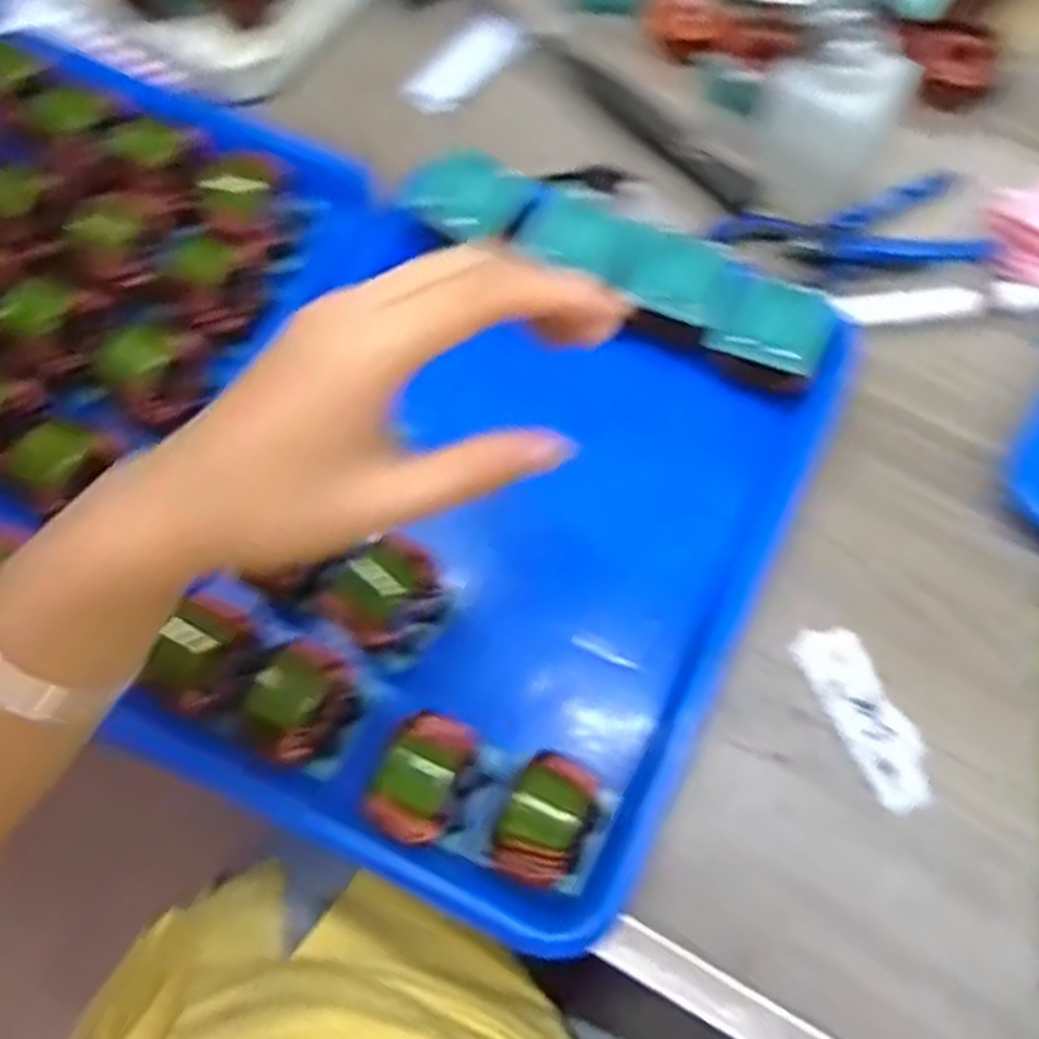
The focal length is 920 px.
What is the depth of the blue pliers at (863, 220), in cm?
49.6
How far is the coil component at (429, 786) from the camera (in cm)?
37.4
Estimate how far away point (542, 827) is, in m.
0.351
